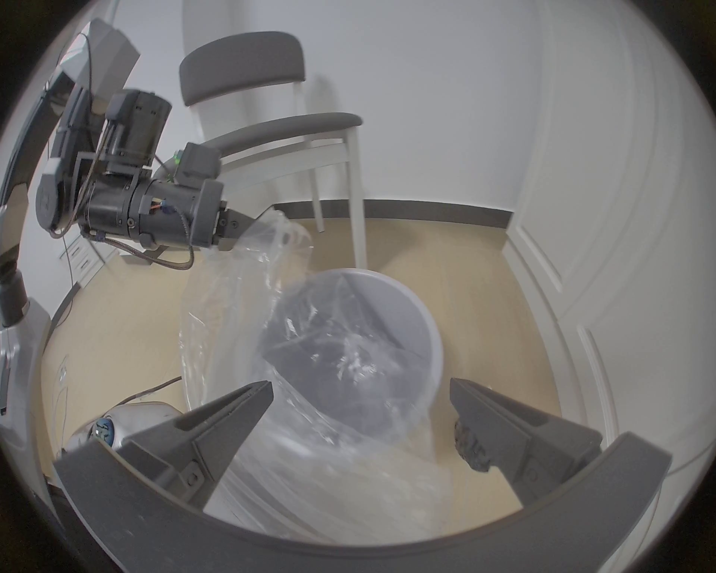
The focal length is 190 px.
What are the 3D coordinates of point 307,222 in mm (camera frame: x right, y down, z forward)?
(-248, -315, 906)

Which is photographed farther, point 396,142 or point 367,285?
point 396,142

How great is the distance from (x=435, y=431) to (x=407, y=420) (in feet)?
0.851

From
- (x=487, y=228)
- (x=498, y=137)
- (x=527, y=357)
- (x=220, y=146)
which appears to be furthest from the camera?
(x=487, y=228)

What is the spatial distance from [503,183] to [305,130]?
82.3 cm

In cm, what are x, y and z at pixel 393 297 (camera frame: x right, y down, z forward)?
(4.9, 1.5, 26.1)

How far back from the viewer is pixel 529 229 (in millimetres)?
463

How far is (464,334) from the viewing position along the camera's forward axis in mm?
446

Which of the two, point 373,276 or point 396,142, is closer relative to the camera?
point 373,276

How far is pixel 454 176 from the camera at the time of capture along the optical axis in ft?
2.223

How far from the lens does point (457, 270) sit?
23.91 inches

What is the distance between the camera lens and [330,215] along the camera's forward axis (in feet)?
2.976

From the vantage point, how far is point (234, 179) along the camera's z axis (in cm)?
26.0

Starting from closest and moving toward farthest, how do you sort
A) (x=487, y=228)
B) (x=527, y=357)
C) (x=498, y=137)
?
(x=527, y=357), (x=498, y=137), (x=487, y=228)

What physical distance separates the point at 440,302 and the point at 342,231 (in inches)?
20.23

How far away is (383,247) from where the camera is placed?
2.357ft

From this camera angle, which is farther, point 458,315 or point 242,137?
point 458,315

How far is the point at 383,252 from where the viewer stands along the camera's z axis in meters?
0.698

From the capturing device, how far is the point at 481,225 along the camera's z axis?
2.634 feet

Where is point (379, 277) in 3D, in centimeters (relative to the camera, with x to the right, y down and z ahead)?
(2.9, -1.3, 26.3)

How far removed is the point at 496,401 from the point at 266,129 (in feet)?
1.284

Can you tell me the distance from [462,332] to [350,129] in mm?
522

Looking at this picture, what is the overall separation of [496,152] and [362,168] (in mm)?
556
